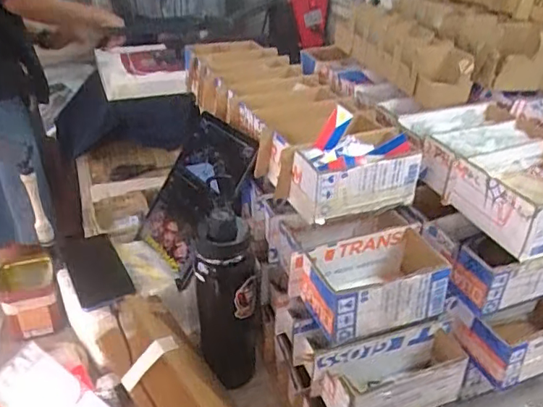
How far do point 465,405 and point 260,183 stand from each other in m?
0.424

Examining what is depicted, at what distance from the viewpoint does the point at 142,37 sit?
5.580ft

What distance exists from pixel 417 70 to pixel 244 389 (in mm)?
548

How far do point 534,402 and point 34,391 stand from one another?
69.6 cm

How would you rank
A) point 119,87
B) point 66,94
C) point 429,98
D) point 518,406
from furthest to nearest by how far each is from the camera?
1. point 66,94
2. point 119,87
3. point 429,98
4. point 518,406

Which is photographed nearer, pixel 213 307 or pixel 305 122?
pixel 213 307

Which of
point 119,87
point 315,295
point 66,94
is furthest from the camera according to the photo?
point 66,94

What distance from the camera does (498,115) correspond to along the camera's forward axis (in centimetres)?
83.3

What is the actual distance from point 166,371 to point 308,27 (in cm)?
131.9

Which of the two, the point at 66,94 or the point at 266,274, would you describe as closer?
the point at 266,274

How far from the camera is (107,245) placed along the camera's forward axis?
903 mm

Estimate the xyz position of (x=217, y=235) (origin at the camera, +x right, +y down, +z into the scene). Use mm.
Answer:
(-64, 38, 629)

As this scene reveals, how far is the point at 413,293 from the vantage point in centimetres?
61.0

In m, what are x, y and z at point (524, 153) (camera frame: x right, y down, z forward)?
(0.344, -0.068, 0.720)

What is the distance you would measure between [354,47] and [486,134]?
35.6 centimetres

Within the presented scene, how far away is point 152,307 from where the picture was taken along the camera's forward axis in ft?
2.299

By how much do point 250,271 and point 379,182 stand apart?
0.653ft

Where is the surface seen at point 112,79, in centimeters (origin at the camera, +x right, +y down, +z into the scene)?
(-44.3, -34.6, 147.9)

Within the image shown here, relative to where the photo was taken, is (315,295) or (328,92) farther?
(328,92)

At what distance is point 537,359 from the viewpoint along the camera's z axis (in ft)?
2.163

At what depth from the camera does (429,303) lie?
629 millimetres

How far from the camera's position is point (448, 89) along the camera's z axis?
2.638 ft

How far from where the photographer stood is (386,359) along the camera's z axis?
64.7 cm
